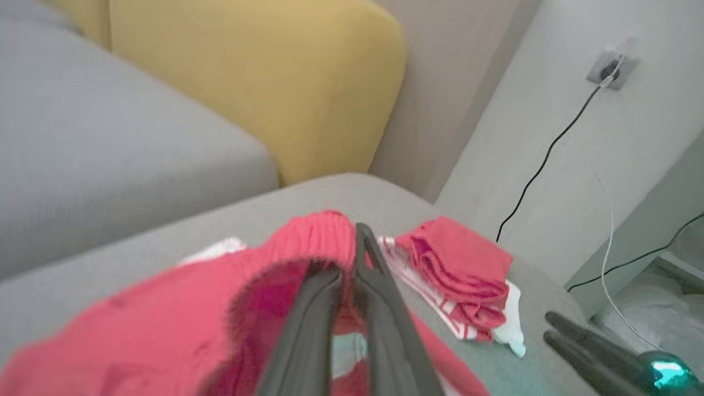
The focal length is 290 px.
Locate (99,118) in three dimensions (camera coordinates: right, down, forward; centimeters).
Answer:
(-44.4, -14.1, 48.6)

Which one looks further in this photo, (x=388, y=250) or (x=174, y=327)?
(x=388, y=250)

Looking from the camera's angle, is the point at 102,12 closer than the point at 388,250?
No

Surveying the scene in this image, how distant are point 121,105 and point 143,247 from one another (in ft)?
1.396

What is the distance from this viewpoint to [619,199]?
785 mm

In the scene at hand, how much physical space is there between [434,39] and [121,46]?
1.129 metres

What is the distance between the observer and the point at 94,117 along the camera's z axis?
0.484 m

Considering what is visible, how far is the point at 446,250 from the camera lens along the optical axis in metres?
0.337

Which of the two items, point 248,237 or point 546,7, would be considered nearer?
point 248,237

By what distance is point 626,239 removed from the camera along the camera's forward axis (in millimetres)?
749

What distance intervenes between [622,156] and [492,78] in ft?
1.353

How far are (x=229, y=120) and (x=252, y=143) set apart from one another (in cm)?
16.4

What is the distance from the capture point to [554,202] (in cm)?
87.7

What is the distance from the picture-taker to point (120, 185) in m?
0.399

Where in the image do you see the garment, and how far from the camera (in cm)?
[146,332], 20.4 cm

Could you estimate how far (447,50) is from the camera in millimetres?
735

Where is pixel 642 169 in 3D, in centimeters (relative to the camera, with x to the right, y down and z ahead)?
(77.1, -7.7, 74.4)

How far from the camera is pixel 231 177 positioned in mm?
554
